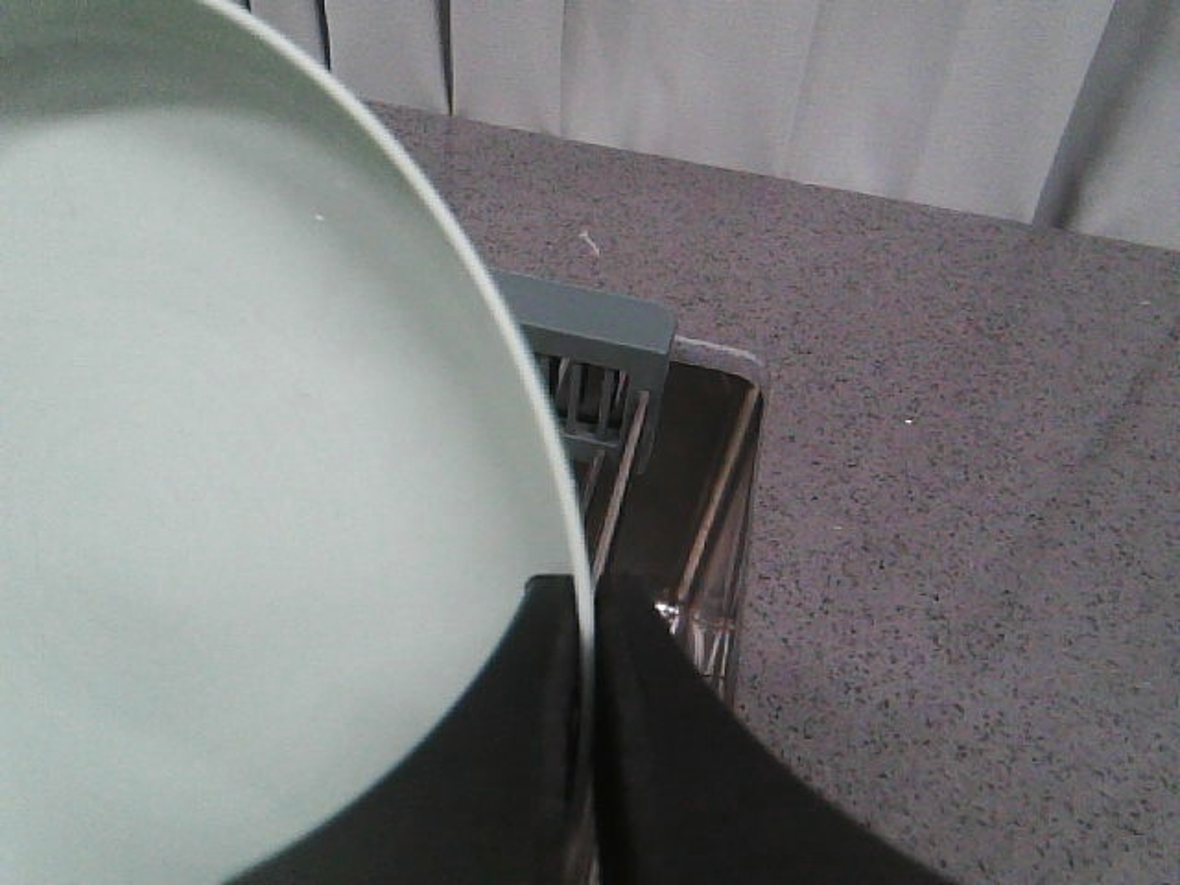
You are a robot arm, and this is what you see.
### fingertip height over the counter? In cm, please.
~16.7 cm

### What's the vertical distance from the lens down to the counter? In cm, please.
~27.2 cm

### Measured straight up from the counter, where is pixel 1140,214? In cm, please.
~2.0 cm

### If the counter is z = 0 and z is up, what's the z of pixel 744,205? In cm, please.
~0.0 cm

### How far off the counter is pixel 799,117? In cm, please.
~3.9 cm

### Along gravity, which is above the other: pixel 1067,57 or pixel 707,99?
pixel 1067,57

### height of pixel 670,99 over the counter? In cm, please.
~3.6 cm

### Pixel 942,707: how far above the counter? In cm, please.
~0.0 cm

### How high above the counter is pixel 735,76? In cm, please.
~5.8 cm

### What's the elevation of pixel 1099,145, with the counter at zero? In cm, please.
~5.1 cm

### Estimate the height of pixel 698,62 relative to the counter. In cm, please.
~6.2 cm

